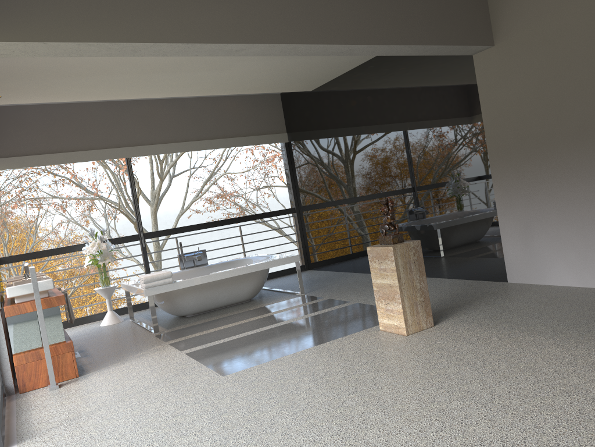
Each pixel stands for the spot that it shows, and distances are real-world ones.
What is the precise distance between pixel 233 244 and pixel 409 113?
479 centimetres

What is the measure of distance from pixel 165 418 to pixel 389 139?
4444mm

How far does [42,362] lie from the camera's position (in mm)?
4213

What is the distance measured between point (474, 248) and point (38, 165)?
5.56 m

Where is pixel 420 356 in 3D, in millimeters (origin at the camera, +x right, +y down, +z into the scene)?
(823, 919, 3435)

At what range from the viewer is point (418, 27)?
14.6ft

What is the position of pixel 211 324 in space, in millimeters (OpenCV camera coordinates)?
(-930, 1150, 5593)

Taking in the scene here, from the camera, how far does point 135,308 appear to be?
7323 millimetres

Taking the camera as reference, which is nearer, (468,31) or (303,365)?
(303,365)

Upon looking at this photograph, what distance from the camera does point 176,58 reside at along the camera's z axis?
17.1 feet

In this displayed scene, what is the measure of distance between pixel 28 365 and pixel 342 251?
4630 millimetres

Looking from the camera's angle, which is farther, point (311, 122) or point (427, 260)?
point (311, 122)

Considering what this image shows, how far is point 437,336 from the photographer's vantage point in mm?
3821

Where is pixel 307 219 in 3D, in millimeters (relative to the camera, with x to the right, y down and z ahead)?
(168, 13, 8490)

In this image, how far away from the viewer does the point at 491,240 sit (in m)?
5.32

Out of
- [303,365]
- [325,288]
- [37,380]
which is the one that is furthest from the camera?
[325,288]

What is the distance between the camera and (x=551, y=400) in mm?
2494

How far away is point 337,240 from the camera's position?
25.6ft

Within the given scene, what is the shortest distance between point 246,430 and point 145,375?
1.65m

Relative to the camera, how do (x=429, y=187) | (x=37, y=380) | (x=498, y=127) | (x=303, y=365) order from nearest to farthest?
1. (x=303, y=365)
2. (x=37, y=380)
3. (x=498, y=127)
4. (x=429, y=187)

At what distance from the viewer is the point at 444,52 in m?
4.84

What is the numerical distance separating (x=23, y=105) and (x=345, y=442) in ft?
20.7

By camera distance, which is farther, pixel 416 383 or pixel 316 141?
pixel 316 141
